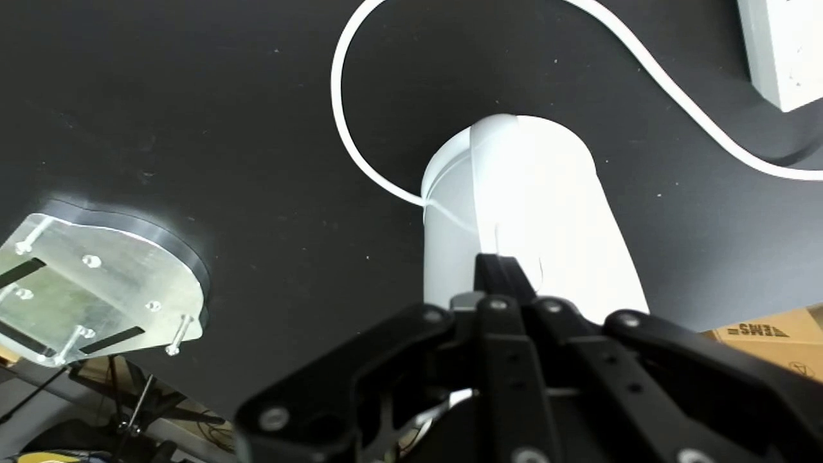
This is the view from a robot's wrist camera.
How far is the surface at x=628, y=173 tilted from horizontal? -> 0°
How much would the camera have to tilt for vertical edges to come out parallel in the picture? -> 48°
